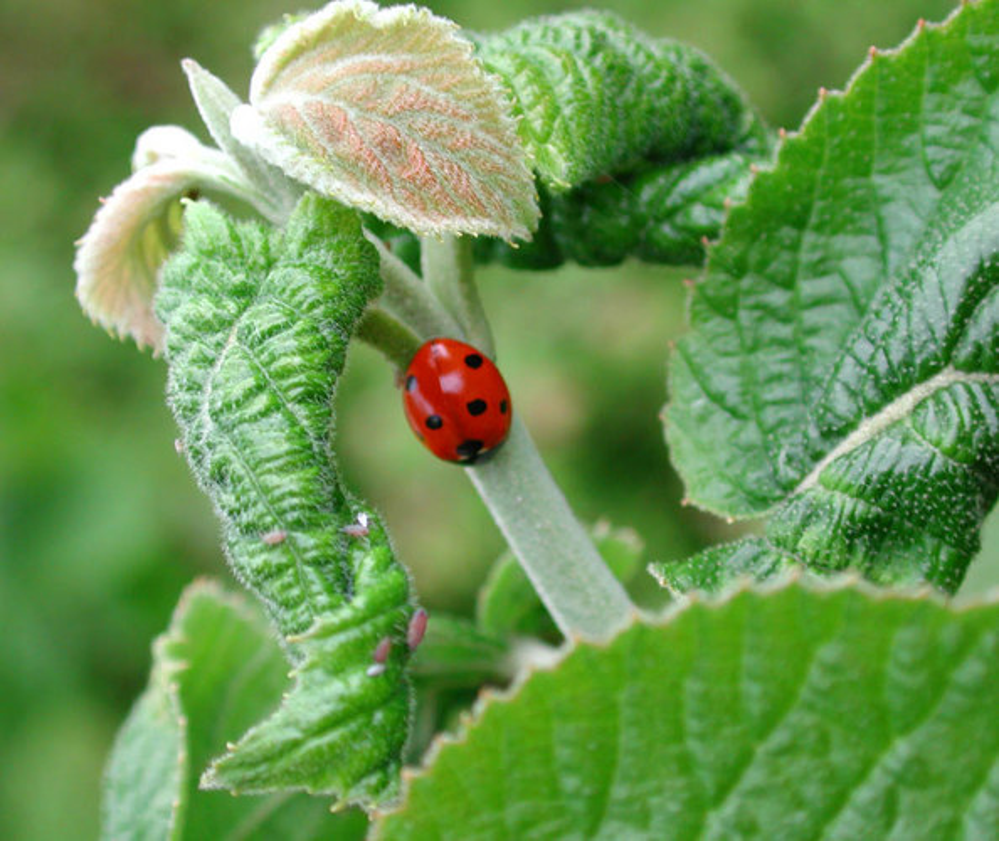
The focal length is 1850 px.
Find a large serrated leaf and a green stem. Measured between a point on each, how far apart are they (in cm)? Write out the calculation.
Large serrated leaf: pixel (293, 488), depth ~ 8.5 cm
Green stem: pixel (517, 460), depth ~ 10.4 cm
Gap in the image plane ~ 1.0 cm
Depth gap = 10.4 - 8.5 = 1.9 cm
Distance = sqrt(gap in the image plane**2 + depth gap**2) = sqrt(1.0**2 + 1.9**2) = 2.1 cm
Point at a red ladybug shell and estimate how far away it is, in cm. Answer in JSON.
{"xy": [456, 401], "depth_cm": 9.8}
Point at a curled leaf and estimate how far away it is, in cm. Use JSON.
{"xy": [145, 229], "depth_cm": 10.3}
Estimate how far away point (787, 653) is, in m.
0.076
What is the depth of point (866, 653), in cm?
7.6
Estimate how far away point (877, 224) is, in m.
0.100
